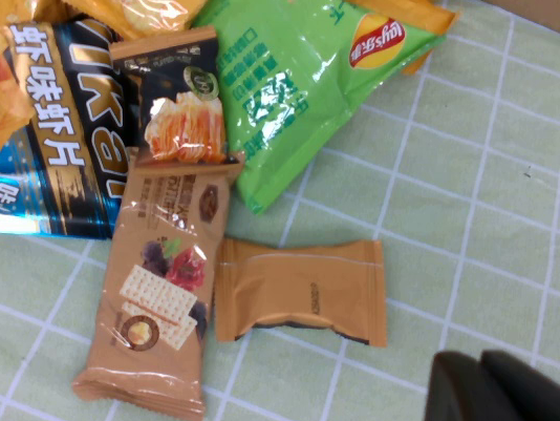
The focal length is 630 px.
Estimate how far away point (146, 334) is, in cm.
29.2
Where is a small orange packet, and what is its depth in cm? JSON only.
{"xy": [299, 290], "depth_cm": 30.4}
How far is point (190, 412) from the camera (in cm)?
28.9
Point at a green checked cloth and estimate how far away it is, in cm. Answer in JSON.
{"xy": [15, 381], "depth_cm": 29.4}
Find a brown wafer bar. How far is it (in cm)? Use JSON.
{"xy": [159, 296], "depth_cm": 30.0}
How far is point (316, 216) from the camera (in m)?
0.35
